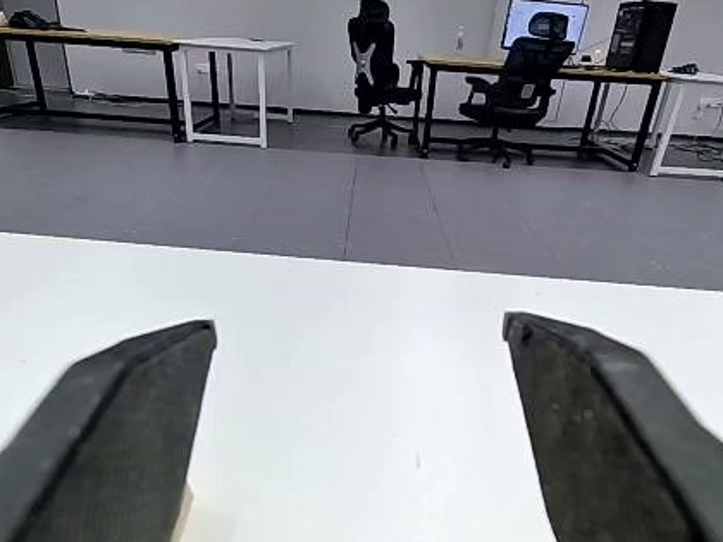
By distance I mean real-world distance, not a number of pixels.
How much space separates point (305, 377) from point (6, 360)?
0.185 meters

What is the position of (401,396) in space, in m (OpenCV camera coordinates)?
(0.024, 0.075, 0.310)

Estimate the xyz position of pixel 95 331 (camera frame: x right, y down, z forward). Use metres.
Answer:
(-0.181, 0.041, 0.364)

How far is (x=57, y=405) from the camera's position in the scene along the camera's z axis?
66mm

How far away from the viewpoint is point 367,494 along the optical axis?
0.248m

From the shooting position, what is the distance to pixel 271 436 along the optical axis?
278mm

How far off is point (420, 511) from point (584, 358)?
195 mm

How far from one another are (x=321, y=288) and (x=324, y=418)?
5.76 inches

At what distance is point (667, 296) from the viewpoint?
0.441m

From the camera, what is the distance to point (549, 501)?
8.0 centimetres

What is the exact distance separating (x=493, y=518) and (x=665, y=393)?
0.201 m

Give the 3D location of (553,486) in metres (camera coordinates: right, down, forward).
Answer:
(0.029, 0.033, 0.079)

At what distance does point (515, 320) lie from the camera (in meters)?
0.098

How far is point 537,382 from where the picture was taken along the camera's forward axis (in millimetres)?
87

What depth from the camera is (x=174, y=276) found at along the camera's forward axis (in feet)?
1.419

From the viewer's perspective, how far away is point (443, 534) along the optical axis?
0.759 feet

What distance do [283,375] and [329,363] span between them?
0.031 m
